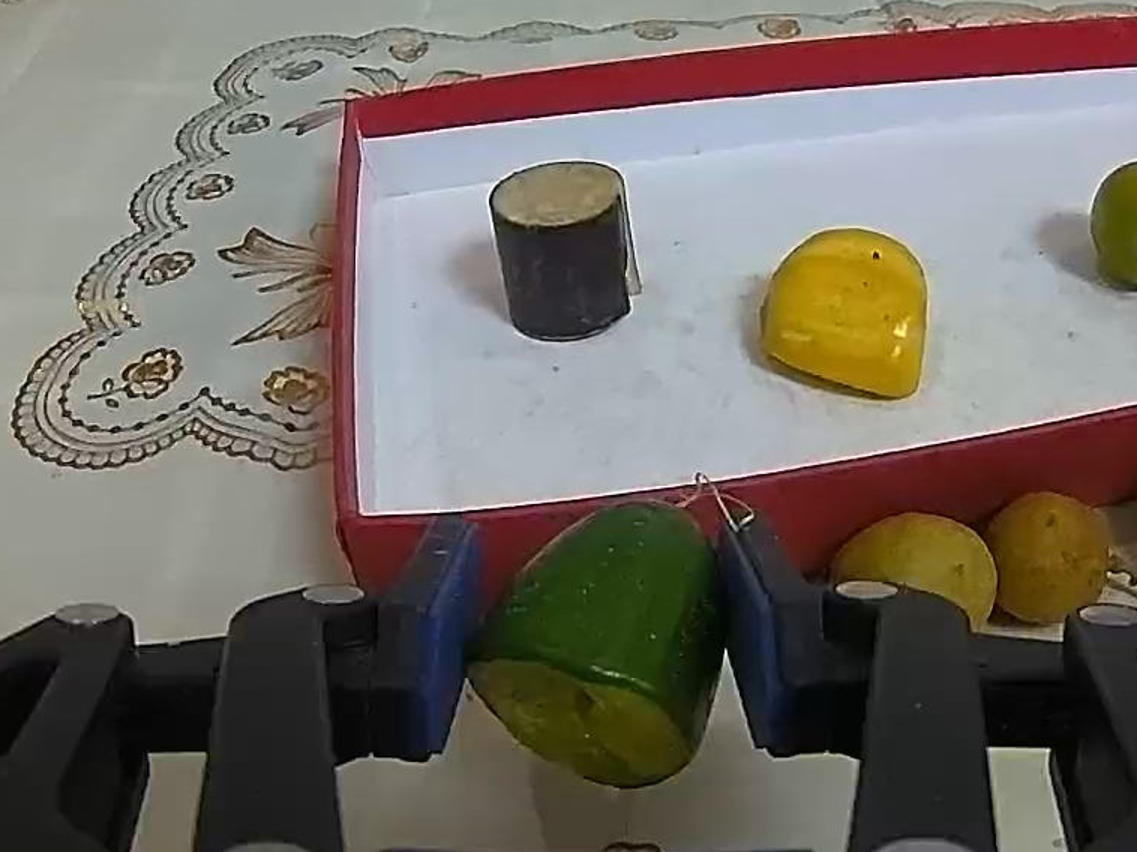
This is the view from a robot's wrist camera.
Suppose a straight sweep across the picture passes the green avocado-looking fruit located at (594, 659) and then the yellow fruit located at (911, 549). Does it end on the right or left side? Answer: right
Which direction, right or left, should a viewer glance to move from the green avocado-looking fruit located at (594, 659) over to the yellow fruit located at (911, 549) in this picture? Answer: right
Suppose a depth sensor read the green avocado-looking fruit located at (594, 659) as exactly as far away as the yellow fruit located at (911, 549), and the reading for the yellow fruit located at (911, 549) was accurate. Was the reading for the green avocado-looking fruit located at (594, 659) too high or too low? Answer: too high
